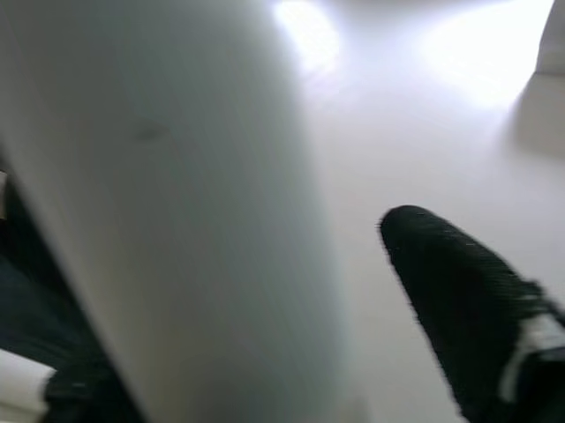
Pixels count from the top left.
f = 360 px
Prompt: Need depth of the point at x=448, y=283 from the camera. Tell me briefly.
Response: About 2.9 inches from the camera.

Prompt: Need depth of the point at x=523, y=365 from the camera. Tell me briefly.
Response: About 2.4 inches from the camera.

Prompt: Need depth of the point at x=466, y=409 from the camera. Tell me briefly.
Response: About 2.8 inches from the camera.

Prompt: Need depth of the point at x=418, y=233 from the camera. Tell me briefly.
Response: About 3.4 inches from the camera.

